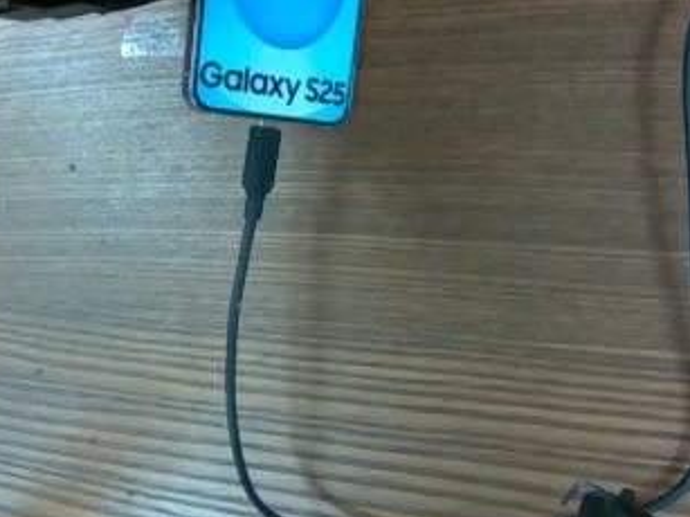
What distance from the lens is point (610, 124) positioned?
0.888 feet

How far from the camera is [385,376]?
29.9 cm

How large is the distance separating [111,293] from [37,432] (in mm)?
86

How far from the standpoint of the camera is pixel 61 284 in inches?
12.92

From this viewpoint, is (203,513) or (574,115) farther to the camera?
(203,513)

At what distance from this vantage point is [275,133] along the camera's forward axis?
290mm

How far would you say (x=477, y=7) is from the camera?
27.5 centimetres

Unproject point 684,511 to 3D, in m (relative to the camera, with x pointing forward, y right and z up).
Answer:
(0.281, 0.118, -0.089)

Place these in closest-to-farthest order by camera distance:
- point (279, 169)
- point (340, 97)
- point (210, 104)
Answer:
point (210, 104) → point (340, 97) → point (279, 169)

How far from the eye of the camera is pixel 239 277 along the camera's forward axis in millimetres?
307

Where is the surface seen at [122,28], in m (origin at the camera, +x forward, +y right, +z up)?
(0.307, -0.097, 0.101)

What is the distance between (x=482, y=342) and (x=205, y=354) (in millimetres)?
115

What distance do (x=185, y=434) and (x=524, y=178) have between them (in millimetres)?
179

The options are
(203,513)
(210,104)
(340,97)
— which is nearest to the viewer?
(210,104)

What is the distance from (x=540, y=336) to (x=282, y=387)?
0.104 metres

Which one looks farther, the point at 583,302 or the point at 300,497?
the point at 300,497

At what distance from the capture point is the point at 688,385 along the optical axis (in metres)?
0.275

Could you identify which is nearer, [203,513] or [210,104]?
[210,104]

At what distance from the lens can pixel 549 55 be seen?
272 mm

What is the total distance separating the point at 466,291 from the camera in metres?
0.288

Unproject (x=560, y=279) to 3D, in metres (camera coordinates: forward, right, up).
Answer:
(0.280, 0.076, -0.008)

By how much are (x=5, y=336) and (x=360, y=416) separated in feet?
0.586

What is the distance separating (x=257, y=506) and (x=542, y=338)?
140 mm
